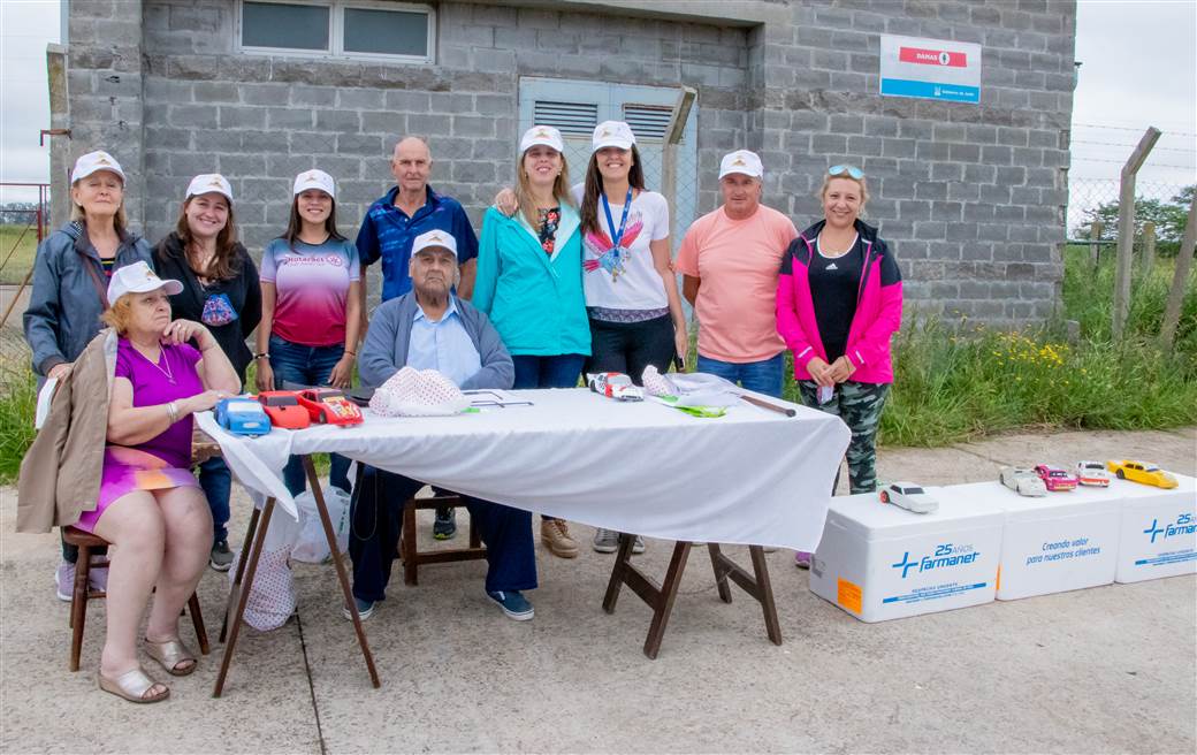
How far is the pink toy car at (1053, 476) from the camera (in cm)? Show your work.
Edges: (1034, 470), (1078, 481)
Real size ≈ 19.5 cm
Size in pixels = √((1078 − 1034)² + (481 − 470)²) = 45 px
Focal length ≈ 1050 px
Depth = focal length × real size / size in pixels = 1050 × 19.5 / 45 = 455.0 cm
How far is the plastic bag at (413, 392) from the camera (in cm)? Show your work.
Edges: (368, 404), (470, 404)
Real size ≈ 35.3 cm
Size in pixels = 470 − 368 = 102 px
Depth = focal length × real size / size in pixels = 1050 × 35.3 / 102 = 363.4 cm
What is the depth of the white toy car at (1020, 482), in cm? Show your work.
Edges: (1000, 481), (1045, 484)
Real size ≈ 19.2 cm
Size in pixels = √((1045 − 1000)² + (484 − 481)²) = 45 px
Depth = focal length × real size / size in pixels = 1050 × 19.2 / 45 = 448.0 cm
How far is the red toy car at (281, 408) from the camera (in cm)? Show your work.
Edges: (259, 393), (310, 425)
Real size ≈ 19.4 cm
Size in pixels = √((310 − 259)² + (425 − 393)²) = 60 px
Depth = focal length × real size / size in pixels = 1050 × 19.4 / 60 = 339.5 cm
